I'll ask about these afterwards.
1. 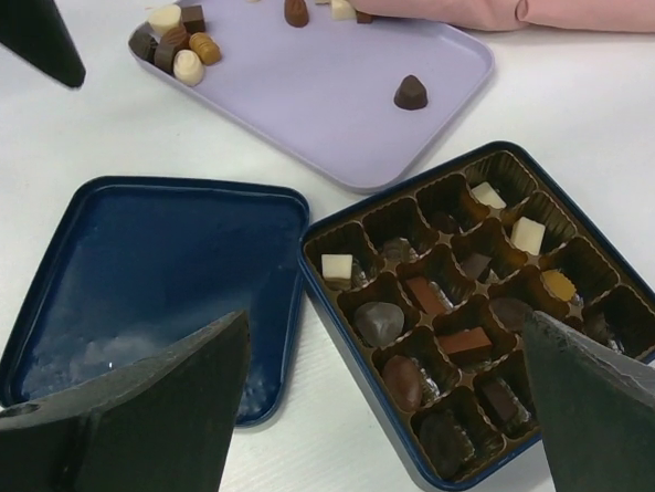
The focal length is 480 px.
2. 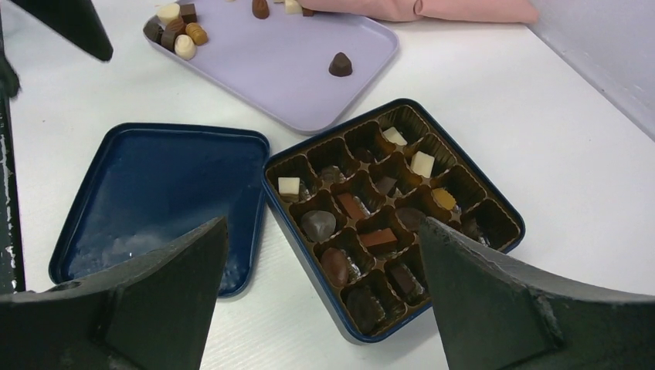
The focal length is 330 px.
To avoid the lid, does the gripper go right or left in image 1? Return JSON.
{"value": "right"}
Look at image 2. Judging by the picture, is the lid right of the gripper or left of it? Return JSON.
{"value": "left"}
